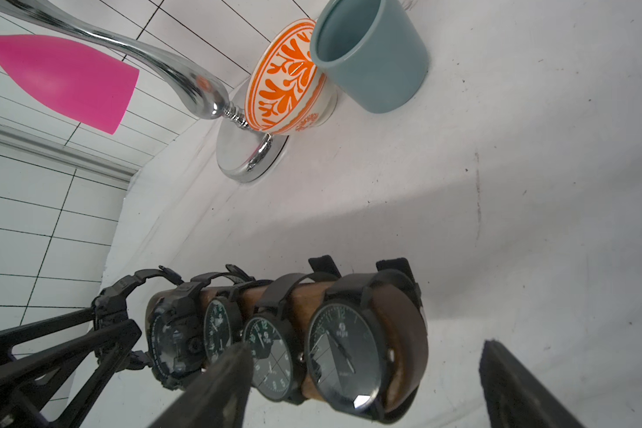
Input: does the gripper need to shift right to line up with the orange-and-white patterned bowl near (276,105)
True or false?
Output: false
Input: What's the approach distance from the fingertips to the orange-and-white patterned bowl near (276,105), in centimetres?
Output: 27.8cm
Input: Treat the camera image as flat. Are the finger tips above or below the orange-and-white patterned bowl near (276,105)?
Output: below
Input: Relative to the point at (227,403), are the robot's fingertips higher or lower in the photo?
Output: higher
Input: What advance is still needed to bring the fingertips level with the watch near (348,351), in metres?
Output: 0.018m
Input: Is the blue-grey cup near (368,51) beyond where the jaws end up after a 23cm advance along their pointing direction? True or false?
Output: false
